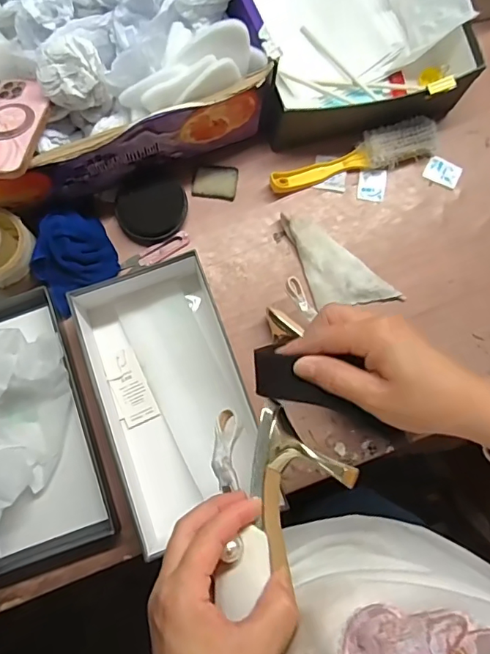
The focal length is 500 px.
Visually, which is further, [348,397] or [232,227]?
[232,227]

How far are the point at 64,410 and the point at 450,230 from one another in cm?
54.9

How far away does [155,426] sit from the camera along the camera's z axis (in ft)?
1.996

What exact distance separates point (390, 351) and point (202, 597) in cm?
18.3

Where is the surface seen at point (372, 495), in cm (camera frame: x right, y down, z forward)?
(16.1, 21.6, 67.0)

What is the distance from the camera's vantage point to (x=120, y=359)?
2.021 ft

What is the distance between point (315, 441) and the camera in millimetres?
622

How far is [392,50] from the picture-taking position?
0.681 m

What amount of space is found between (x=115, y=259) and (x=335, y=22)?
439 millimetres

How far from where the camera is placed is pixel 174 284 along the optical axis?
2.068 feet

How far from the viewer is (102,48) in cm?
54.1

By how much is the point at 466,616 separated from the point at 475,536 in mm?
1018

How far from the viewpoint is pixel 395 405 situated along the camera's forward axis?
33.2cm

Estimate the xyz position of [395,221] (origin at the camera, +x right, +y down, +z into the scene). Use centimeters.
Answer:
(19.7, -14.1, 67.9)

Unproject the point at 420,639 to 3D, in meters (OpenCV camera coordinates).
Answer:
(0.088, 0.159, 0.271)

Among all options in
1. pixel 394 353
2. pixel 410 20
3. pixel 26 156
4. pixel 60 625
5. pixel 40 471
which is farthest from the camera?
pixel 60 625

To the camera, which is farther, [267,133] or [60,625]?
[60,625]

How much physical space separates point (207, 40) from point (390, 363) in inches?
15.47

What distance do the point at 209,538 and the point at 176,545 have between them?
0.080 feet

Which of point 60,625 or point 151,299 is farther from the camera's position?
point 60,625

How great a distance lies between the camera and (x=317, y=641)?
0.319 metres

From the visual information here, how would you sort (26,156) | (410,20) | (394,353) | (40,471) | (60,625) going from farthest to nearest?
1. (60,625)
2. (410,20)
3. (40,471)
4. (26,156)
5. (394,353)

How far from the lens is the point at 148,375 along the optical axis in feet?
2.024
